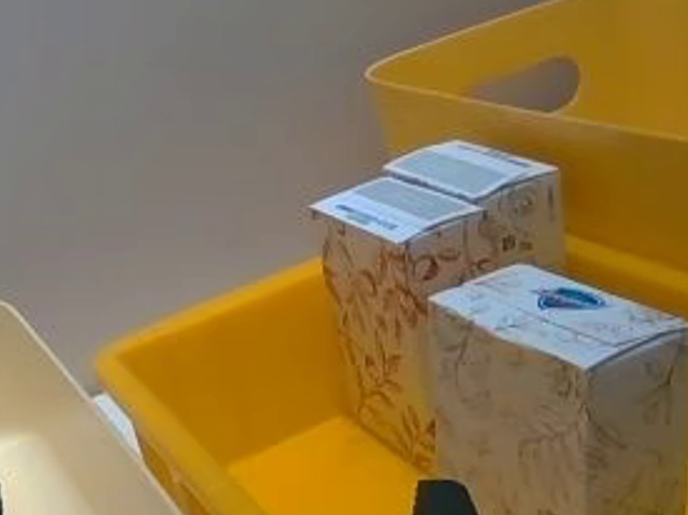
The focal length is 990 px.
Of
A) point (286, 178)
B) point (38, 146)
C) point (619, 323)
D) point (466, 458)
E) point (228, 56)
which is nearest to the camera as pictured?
point (619, 323)

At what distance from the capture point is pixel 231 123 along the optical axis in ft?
1.652

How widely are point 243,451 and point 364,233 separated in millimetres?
115

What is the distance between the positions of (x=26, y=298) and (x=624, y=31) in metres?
0.355

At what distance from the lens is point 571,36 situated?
56.8 centimetres

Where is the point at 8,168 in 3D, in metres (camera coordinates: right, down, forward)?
(-0.158, -0.042, 0.451)

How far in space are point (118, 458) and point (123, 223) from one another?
20.8 cm

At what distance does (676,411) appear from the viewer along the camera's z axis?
257 millimetres

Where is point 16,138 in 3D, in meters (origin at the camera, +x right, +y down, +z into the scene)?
(-0.153, -0.056, 0.450)

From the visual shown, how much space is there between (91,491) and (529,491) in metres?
0.173

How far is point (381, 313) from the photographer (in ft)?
1.184

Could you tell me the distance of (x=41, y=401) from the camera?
421 millimetres

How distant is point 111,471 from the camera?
31.4 cm

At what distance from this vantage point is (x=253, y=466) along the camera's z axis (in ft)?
1.321

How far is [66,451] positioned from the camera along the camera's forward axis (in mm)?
396

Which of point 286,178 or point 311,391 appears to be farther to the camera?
point 286,178

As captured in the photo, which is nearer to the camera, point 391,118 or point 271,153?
point 391,118

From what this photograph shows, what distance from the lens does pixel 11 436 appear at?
45.0 centimetres

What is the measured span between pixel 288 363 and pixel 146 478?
14.0 centimetres

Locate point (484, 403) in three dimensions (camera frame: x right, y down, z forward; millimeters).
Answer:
(37, 40, 276)

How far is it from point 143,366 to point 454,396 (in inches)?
5.48

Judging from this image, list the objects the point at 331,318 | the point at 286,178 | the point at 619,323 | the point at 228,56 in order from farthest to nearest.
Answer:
the point at 286,178
the point at 228,56
the point at 331,318
the point at 619,323

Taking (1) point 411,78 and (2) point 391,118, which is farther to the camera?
(1) point 411,78
